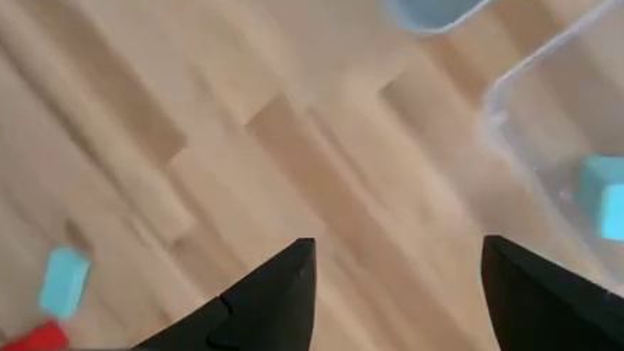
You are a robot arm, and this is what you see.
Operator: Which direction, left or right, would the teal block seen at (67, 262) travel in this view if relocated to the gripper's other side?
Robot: right
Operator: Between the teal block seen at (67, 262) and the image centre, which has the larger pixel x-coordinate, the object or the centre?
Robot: the centre
